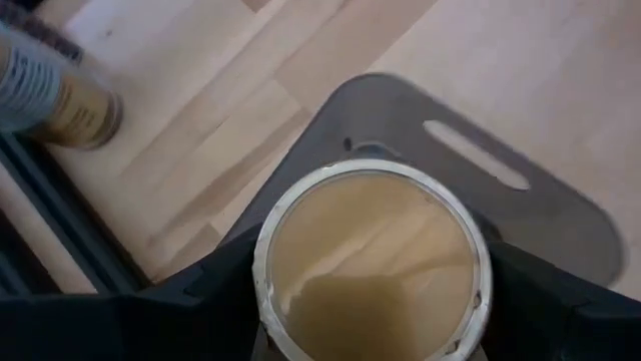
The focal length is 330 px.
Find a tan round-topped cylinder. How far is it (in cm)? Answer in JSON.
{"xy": [373, 255], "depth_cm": 8.5}
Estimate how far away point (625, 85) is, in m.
0.220
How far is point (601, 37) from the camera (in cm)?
22.5
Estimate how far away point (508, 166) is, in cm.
21.9
